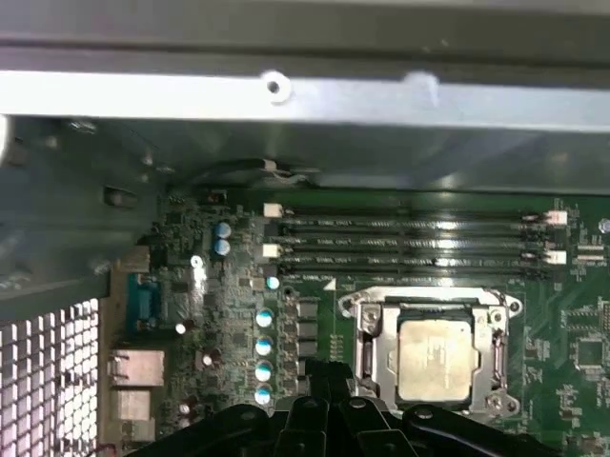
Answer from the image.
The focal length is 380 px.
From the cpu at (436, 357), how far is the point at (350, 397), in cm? 10.2 cm.
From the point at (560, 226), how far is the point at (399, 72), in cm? 18.4 cm.
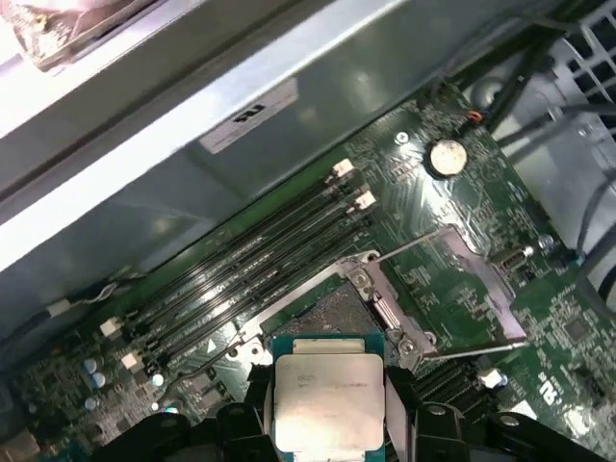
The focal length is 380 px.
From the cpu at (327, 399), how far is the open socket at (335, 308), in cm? 6.7 cm.
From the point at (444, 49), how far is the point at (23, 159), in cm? 16.7 cm.
